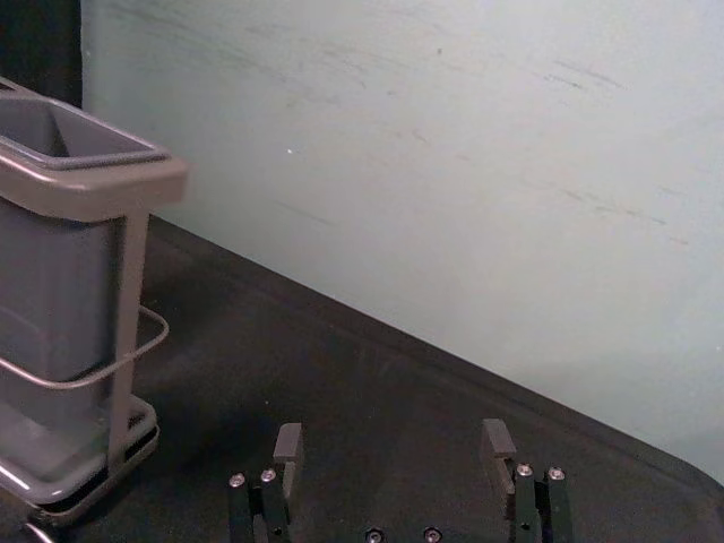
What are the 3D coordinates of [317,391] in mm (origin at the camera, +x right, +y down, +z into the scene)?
(-32, 87, 323)

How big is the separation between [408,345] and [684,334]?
19.20 inches

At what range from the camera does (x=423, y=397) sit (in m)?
0.354

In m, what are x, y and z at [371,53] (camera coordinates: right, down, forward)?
(0.015, -0.314, 0.636)

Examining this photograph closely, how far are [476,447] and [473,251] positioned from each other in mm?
412

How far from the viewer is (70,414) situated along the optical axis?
0.616ft

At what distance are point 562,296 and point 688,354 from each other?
197 mm

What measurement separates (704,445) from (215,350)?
77.2cm

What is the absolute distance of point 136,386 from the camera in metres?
0.282

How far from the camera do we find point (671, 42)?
1.743 ft

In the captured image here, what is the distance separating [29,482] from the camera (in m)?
0.189

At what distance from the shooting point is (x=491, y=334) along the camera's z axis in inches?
28.88

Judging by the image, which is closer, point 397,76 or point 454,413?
point 454,413

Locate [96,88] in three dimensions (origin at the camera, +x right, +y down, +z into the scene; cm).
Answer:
(-47.5, -33.1, 79.4)

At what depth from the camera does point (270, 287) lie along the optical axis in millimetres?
426

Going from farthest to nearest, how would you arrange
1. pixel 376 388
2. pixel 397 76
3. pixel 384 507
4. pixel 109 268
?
1. pixel 397 76
2. pixel 376 388
3. pixel 384 507
4. pixel 109 268

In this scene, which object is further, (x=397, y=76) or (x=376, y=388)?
(x=397, y=76)

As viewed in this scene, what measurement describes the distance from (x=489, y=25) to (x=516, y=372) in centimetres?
52.7

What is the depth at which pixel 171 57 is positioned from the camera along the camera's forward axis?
2.394 ft

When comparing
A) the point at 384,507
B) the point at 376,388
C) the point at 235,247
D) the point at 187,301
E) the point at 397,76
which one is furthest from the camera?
the point at 235,247

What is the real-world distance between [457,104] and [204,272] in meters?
0.424

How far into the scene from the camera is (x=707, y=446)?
2.273 feet
